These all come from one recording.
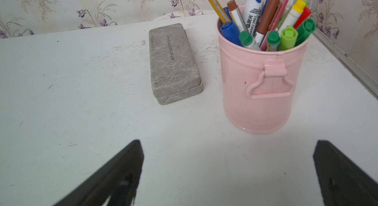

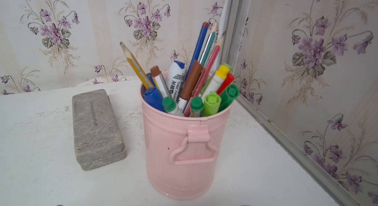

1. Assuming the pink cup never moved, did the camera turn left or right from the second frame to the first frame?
left
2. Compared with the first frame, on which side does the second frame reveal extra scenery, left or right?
right
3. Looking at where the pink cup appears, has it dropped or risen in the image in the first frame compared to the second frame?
risen
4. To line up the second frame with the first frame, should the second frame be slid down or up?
up
